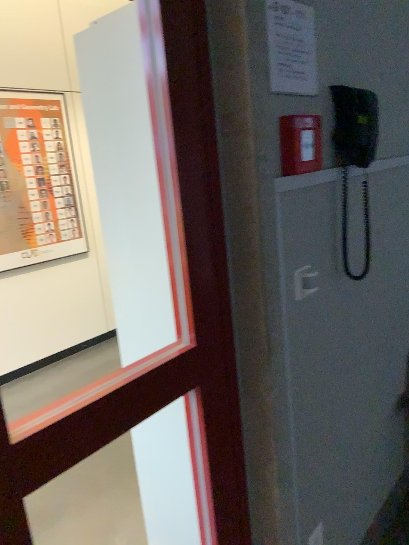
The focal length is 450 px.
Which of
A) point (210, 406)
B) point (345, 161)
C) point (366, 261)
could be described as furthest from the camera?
point (366, 261)

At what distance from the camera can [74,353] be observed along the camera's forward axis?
3.84 m

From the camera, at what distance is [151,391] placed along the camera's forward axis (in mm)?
856

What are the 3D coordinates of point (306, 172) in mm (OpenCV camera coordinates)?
(250, -228, 1100)

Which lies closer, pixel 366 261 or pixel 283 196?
pixel 283 196

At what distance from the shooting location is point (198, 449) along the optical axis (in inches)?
40.6

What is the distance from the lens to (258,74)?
0.95 metres

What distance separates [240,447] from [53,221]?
2962 mm

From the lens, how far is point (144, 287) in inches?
58.3

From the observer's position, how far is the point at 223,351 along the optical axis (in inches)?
40.3

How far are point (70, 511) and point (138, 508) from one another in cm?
32

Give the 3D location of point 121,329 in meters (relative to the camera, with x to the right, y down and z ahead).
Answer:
(-0.28, 0.22, 1.56)

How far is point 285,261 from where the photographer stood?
1.11 meters

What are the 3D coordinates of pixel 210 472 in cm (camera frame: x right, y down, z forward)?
(2, 47, 104)

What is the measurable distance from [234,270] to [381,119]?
828mm

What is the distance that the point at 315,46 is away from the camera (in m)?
1.23

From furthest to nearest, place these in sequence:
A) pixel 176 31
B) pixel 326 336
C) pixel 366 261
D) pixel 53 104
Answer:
pixel 53 104 → pixel 366 261 → pixel 326 336 → pixel 176 31

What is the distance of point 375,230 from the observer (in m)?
1.45

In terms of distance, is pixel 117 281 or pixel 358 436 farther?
pixel 358 436

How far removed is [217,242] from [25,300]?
2939 mm

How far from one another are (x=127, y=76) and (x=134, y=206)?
1.23ft

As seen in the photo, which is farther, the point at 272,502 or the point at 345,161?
the point at 345,161

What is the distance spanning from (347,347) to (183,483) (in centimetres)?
73
